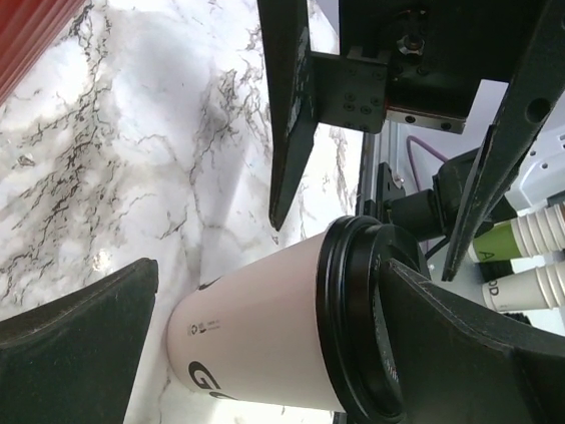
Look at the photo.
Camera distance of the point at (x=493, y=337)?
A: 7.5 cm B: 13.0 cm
A
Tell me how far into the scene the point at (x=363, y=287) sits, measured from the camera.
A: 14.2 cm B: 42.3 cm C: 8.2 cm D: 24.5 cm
A
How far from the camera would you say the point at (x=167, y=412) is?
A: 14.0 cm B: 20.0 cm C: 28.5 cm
B
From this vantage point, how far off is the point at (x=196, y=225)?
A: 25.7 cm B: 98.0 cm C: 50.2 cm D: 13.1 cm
A
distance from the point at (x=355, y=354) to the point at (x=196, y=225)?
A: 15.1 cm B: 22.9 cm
A
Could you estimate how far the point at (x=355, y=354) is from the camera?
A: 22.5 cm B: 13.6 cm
B
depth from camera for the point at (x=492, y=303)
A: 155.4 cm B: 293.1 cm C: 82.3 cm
C
